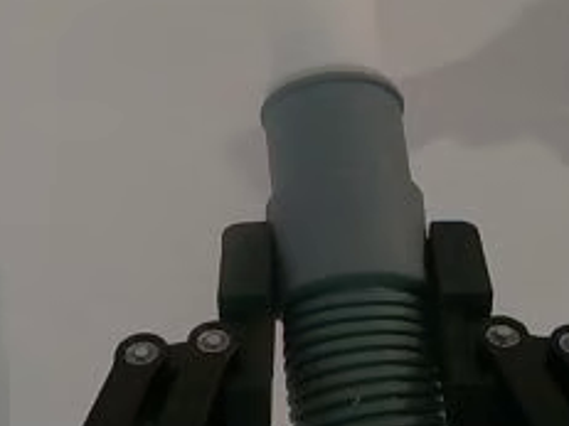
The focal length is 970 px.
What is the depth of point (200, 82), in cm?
33.1
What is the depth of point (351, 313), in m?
0.154
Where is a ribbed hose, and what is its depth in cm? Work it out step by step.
Pixel: (360, 373)
Edges: (289, 386), (435, 367)
Size in pixels = sqrt((435 - 289)^2 + (386 - 367)^2) = 147 px
Real size: about 2.3 cm
Distance from the camera = focal length * real size / size in pixels = 970 * 2.3 / 147 = 15.2 cm
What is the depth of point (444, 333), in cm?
15.2
